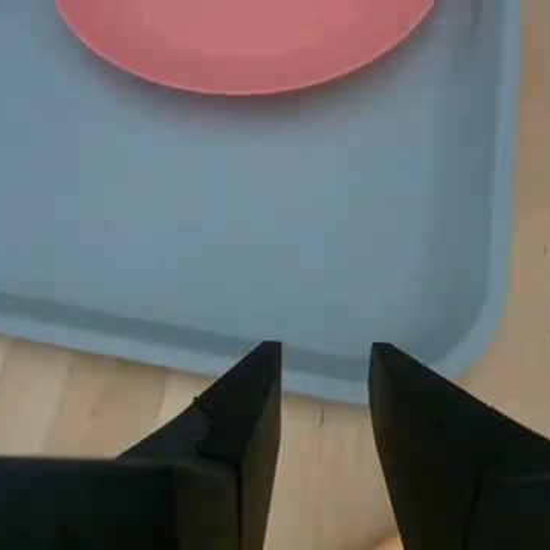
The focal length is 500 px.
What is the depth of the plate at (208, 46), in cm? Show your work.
Actual size ≈ 17.6 cm
Opposite edges: (89, 47), (393, 47)
Size in pixels = 393 - 89 = 304 px
Depth = focal length * actual size / size in pixels = 500 * 17.6 / 304 = 28.9 cm
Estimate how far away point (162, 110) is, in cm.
29.4
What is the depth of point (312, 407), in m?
0.25
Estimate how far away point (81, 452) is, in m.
0.24
